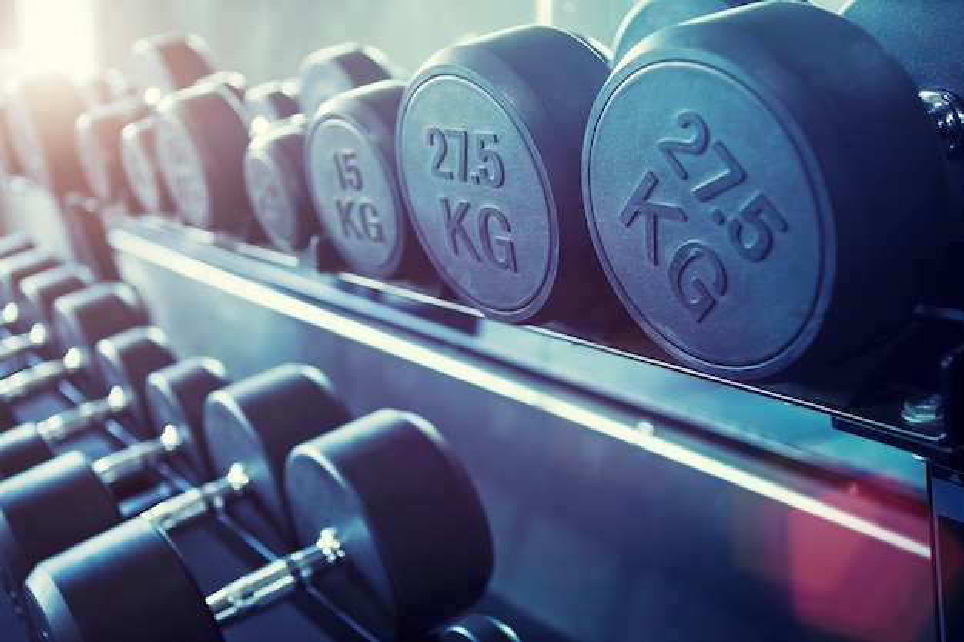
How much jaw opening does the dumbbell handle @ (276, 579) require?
27 mm
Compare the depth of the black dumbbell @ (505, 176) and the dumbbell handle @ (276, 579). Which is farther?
the dumbbell handle
